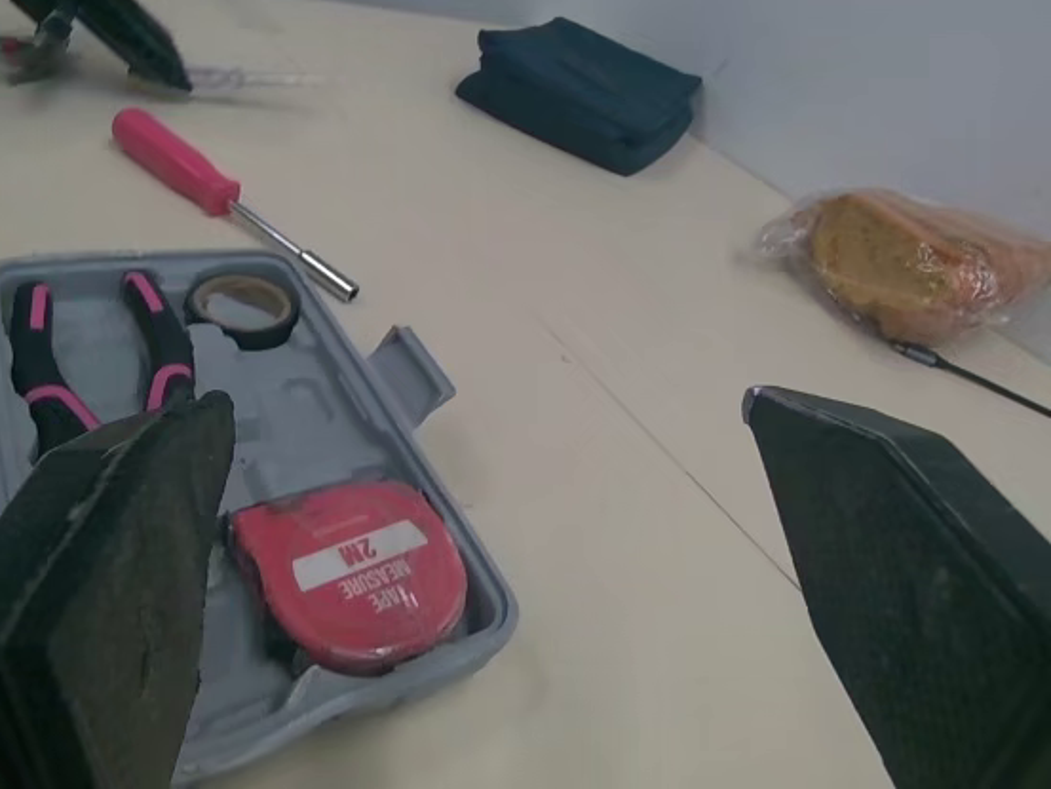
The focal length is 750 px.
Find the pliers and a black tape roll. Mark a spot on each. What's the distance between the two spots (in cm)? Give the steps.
Pliers: pixel (59, 413), depth ≈ 22.3 cm
Black tape roll: pixel (276, 299), depth ≈ 30.5 cm
Gap across the image ≈ 6.0 cm
Depth gap = 30.5 − 22.3 = 8.2 cm
Distance = √(gap across the image² + depth gap²) = √(6.0² + 8.2²) = 10.2 cm
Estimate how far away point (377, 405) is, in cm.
26.2
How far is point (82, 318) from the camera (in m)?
0.269
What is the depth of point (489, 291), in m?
0.385
